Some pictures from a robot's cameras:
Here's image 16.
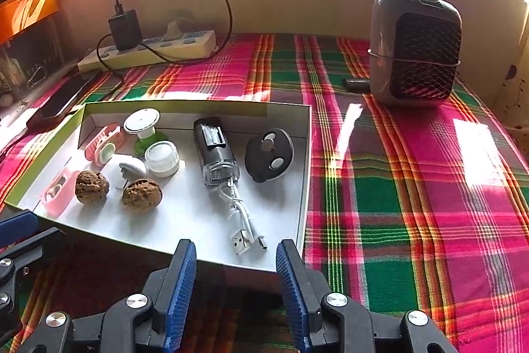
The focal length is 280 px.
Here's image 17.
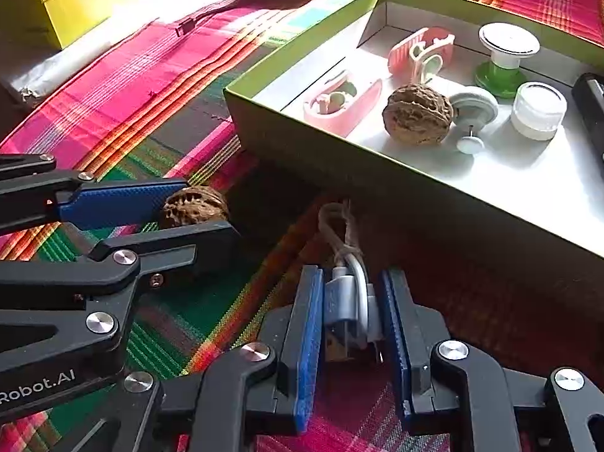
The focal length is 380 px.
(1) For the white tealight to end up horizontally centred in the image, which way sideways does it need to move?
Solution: left
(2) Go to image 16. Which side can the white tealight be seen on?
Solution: left
